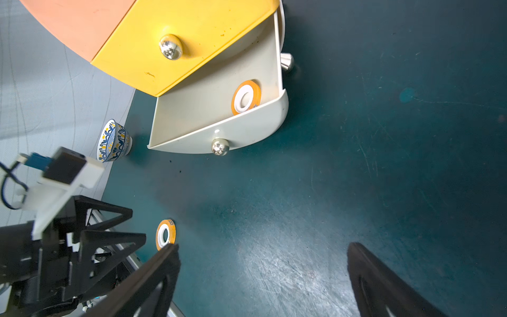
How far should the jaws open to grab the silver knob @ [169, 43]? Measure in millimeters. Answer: Maybe 22 mm.
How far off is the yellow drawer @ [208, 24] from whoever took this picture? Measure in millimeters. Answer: I'd say 183 mm.
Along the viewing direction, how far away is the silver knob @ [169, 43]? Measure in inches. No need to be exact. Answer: It's about 7 in away.
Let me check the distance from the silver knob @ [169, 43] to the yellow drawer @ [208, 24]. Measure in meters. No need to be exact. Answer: Best guess: 0.04 m.
